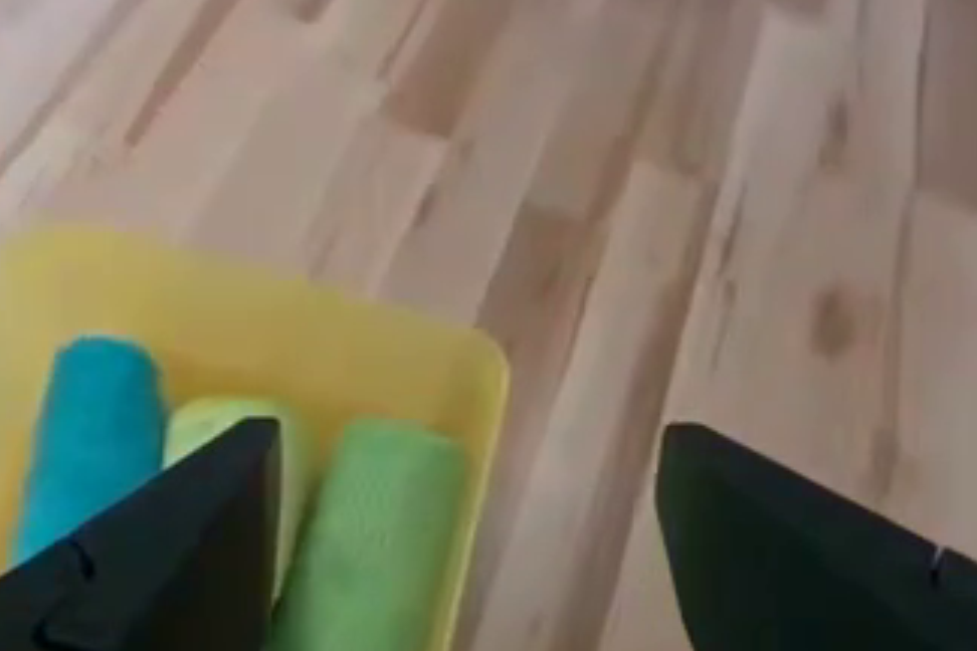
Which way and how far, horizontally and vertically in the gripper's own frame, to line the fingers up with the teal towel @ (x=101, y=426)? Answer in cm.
11.4 cm left, 10.0 cm down
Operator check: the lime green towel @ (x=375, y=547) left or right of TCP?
left
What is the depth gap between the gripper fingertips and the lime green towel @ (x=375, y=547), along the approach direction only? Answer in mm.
176 mm
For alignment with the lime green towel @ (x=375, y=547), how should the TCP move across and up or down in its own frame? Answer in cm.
1.9 cm left, 12.9 cm down
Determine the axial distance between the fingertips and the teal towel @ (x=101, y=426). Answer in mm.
205 mm
